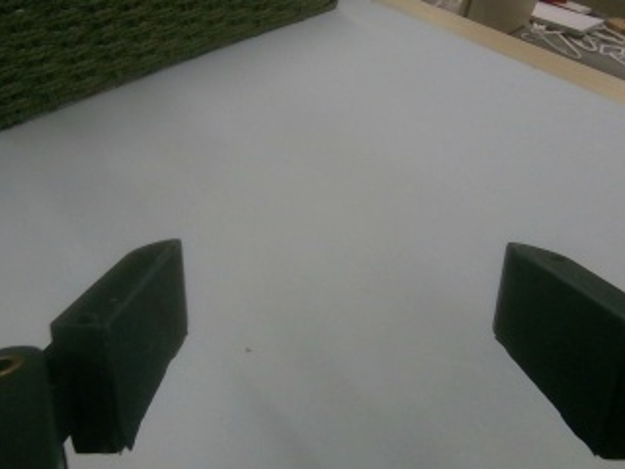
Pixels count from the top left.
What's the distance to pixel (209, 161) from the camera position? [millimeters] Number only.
290
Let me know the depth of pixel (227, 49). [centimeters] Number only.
39.3
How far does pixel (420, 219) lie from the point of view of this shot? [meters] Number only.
0.263
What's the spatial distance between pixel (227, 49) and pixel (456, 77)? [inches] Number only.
8.3
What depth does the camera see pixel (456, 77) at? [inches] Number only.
14.9
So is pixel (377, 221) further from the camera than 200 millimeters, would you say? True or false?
true
